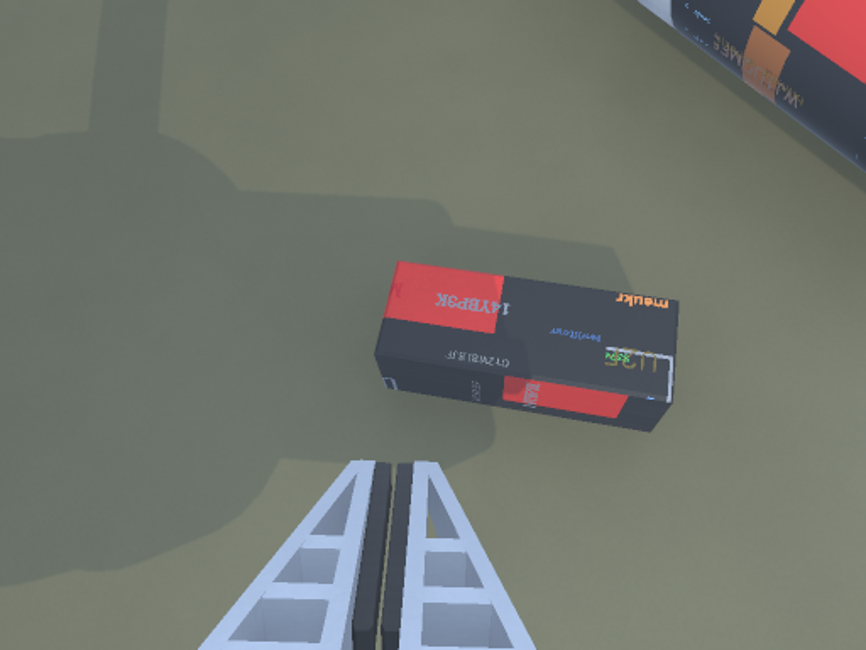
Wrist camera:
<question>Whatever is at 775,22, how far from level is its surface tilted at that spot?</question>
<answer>83°</answer>
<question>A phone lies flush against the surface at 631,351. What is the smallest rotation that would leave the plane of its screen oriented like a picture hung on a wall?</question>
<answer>90°</answer>
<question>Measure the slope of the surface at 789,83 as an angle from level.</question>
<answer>77°</answer>
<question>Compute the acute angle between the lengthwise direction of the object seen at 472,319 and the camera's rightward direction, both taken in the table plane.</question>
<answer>11°</answer>
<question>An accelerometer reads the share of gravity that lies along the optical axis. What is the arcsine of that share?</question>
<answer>65°</answer>
